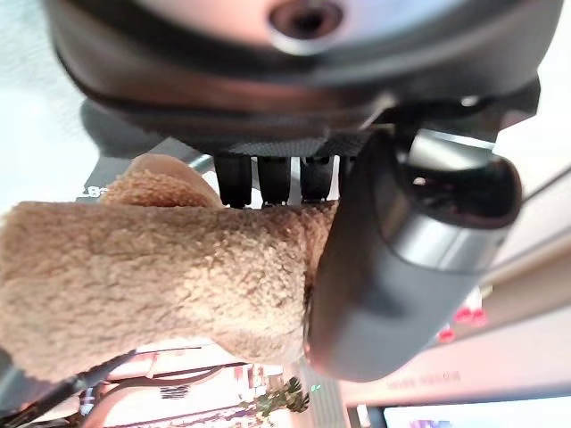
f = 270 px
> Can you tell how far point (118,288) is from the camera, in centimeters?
7.9 cm
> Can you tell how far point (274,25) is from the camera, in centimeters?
4.5 cm
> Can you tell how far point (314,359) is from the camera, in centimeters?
10.2 cm
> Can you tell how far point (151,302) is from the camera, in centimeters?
8.3 cm
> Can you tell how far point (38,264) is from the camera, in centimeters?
7.2 cm
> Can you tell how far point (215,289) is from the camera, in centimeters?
8.6 cm
